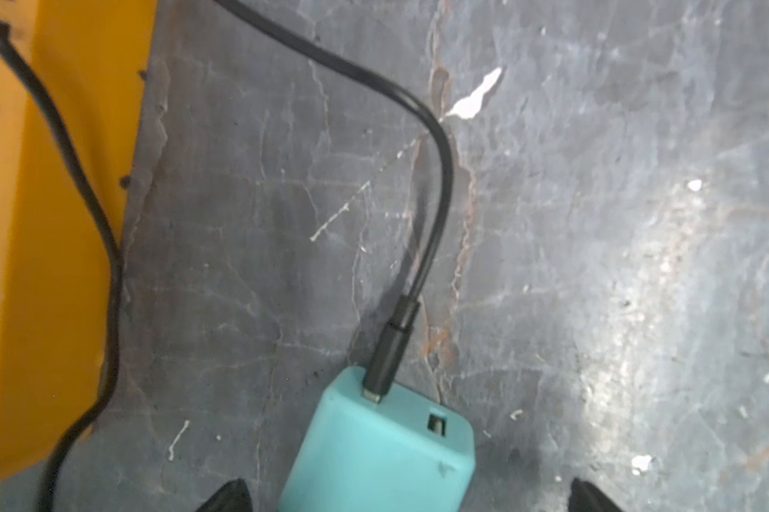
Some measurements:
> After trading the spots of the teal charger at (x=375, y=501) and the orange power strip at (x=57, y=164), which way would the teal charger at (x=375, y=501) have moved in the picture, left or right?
Left
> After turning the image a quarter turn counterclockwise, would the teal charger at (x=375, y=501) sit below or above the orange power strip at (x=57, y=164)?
Above
